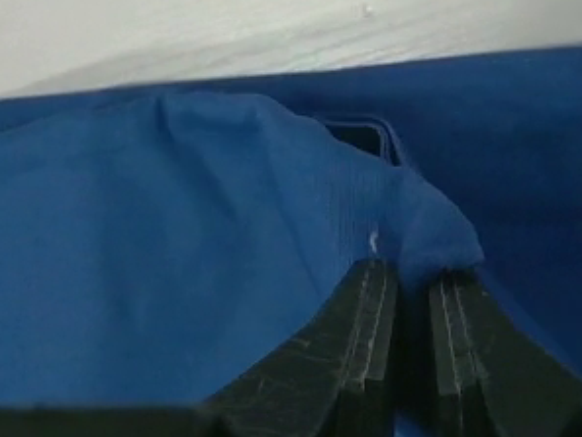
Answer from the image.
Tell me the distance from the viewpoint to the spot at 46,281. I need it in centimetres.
roughly 22.9 cm

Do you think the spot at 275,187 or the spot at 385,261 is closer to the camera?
the spot at 385,261

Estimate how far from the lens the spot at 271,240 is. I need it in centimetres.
roughly 20.8 cm

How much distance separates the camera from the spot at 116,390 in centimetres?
roughly 22.7 cm

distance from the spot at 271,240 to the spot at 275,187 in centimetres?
roughly 1.4 cm

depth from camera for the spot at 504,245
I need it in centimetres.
roughly 19.4 cm

